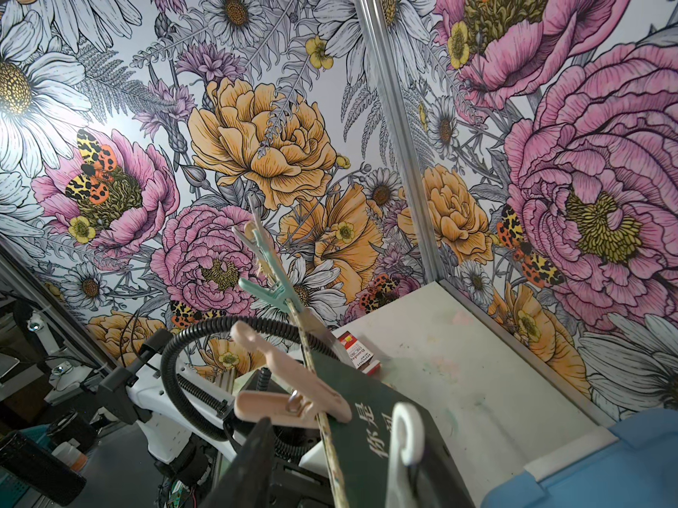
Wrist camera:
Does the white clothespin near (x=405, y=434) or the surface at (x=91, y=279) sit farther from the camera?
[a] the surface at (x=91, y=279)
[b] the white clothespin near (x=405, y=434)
[a]
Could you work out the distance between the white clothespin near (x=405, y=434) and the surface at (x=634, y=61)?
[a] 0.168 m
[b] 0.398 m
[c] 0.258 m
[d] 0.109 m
[b]
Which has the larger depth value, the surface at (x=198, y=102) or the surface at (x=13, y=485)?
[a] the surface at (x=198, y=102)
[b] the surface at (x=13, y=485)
[b]
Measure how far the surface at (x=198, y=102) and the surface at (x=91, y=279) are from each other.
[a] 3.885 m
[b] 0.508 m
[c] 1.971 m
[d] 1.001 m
[b]
